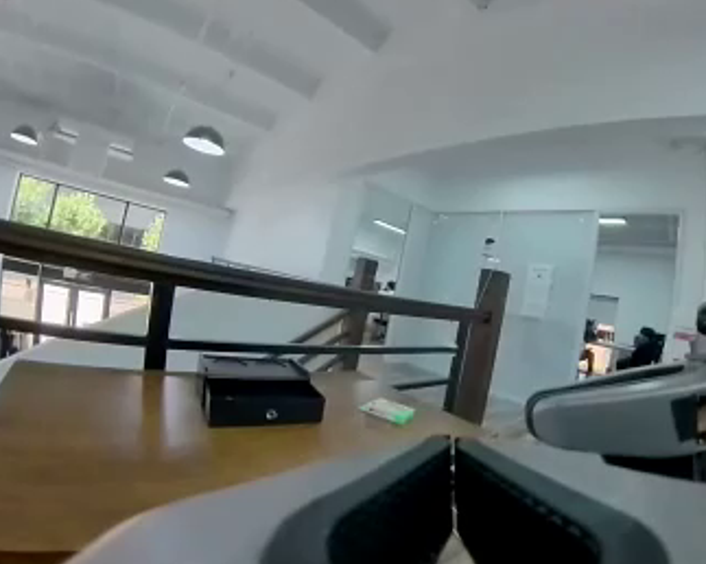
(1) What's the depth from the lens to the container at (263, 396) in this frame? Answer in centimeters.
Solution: 66
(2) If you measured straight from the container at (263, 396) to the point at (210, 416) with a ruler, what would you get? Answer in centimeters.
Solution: 11
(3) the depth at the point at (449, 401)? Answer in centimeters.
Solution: 174
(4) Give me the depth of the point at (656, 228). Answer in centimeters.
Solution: 349
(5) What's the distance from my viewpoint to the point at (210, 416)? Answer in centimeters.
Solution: 61
